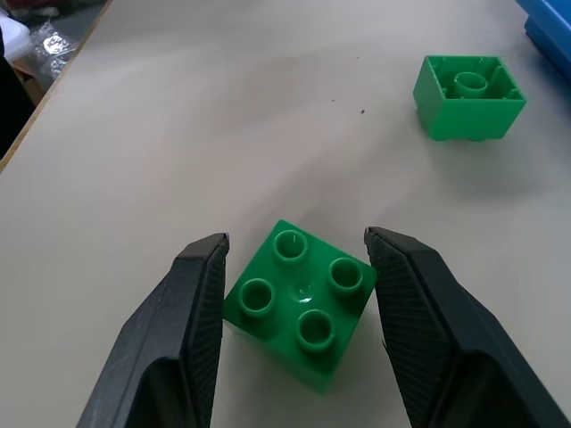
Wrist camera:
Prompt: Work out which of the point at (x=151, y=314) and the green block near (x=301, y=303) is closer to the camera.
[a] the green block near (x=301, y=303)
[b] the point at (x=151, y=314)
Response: [b] the point at (x=151, y=314)

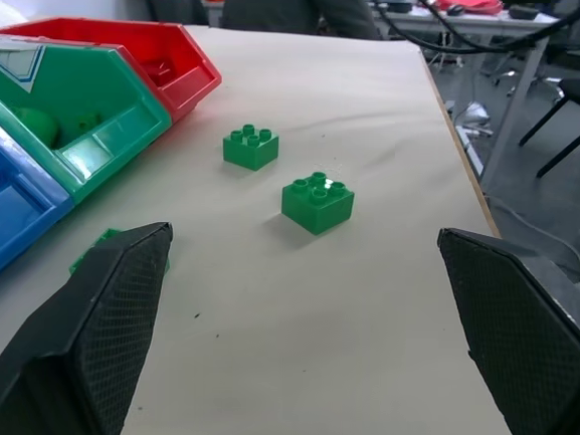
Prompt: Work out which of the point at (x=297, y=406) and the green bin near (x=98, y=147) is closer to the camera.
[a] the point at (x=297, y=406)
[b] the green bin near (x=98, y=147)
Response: [a] the point at (x=297, y=406)

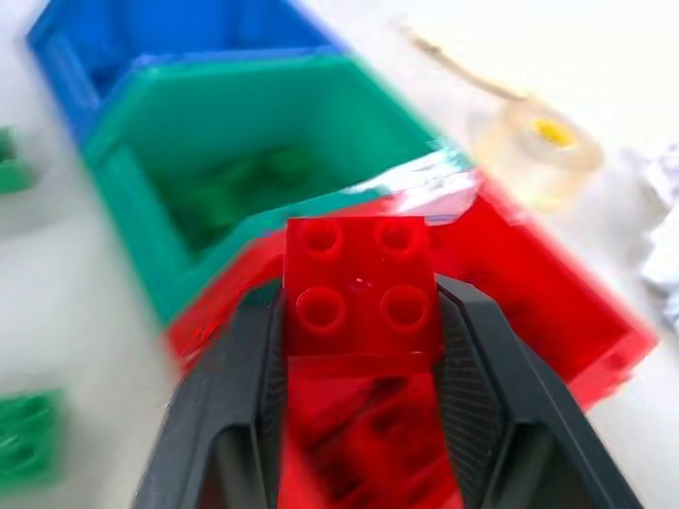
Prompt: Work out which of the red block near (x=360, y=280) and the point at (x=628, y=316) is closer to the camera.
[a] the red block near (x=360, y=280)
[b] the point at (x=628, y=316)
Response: [a] the red block near (x=360, y=280)

